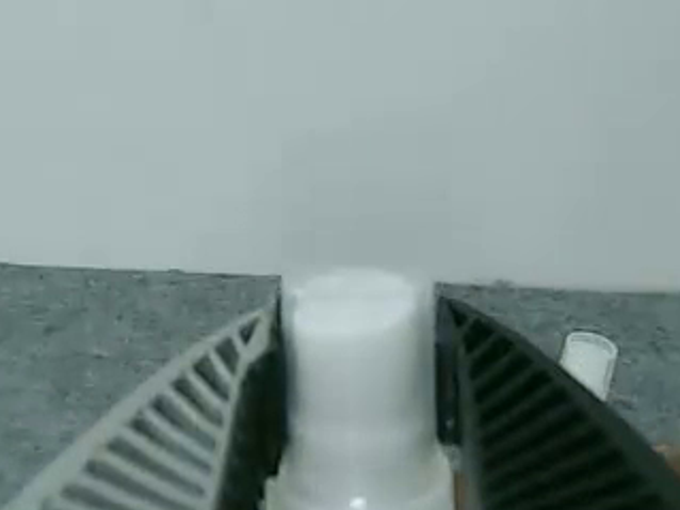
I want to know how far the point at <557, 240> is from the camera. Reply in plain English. The distance between the lens and the point at <557, 240> is 563 mm.
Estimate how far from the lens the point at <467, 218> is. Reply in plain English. The camera is separated from the point at <467, 218> by 552 mm.
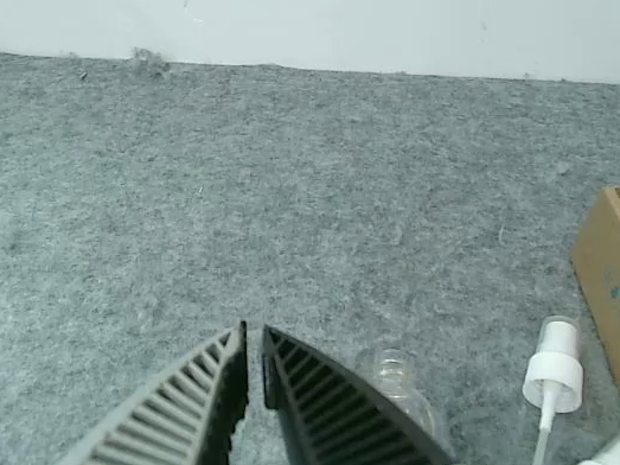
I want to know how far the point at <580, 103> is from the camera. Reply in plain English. The distance between the lens and the point at <580, 103> is 429 mm.
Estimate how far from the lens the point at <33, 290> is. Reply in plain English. The camera is separated from the point at <33, 290> by 305 mm.
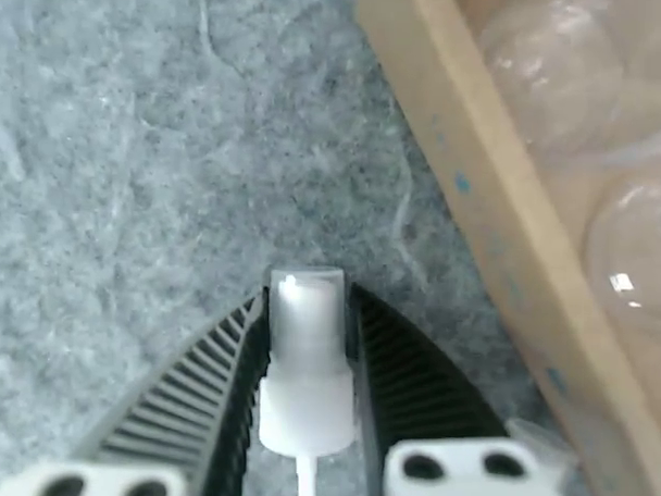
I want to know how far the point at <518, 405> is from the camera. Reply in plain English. The distance between the lens and the point at <518, 405> is 138 mm.
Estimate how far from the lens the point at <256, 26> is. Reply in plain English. The camera is separated from the point at <256, 26> by 131 mm.
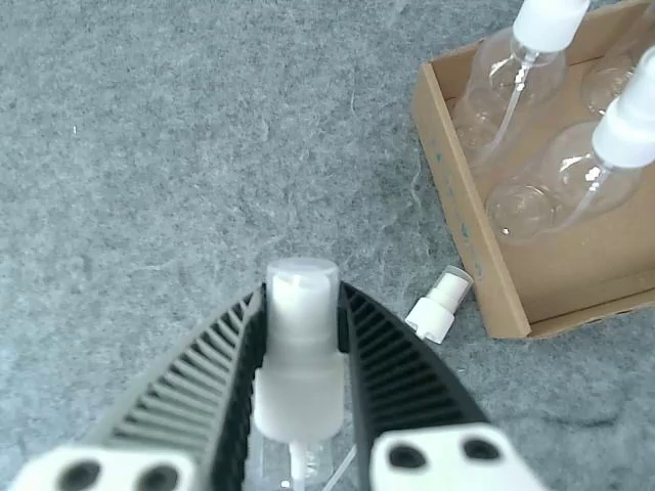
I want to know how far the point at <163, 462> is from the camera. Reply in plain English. The distance between the lens and the point at <163, 462> is 74 mm.
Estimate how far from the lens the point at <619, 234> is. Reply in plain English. The camera is separated from the point at <619, 234> by 271 mm.
